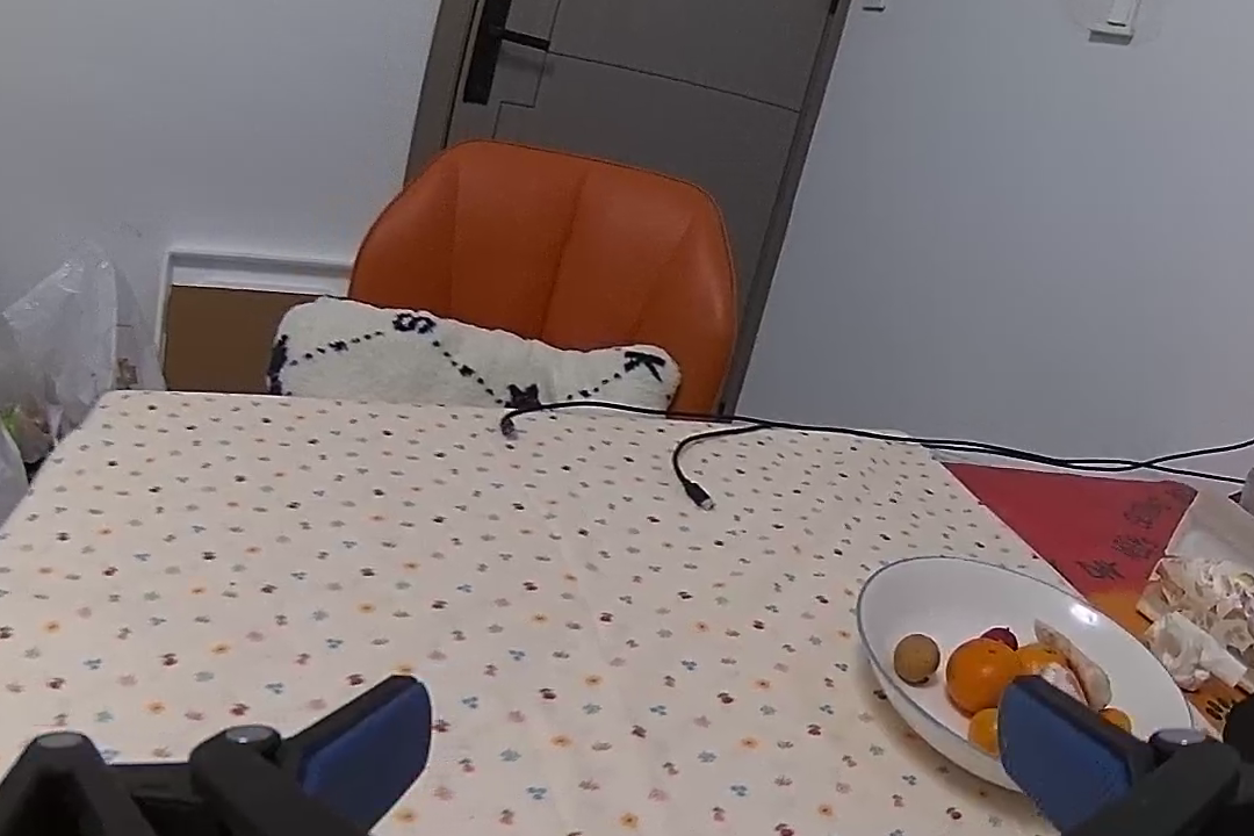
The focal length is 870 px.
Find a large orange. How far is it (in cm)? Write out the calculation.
Pixel: (981, 669)
Edge pixels: (954, 706), (998, 642)
Apparent size = sqrt((998 - 954)**2 + (706 - 642)**2) = 78 px
Real size ~ 4.1 cm
Distance from the camera = focal length * real size / apparent size = 870 * 4.1 / 78 = 45.7 cm
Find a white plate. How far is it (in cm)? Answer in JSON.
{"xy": [949, 602], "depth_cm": 50.9}
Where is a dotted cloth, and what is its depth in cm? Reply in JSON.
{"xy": [665, 727], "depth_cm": 38.5}
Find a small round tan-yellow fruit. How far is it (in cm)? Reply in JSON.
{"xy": [916, 654], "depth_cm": 44.7}
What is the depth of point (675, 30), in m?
1.66
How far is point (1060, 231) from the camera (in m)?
1.24
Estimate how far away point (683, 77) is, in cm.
172.2
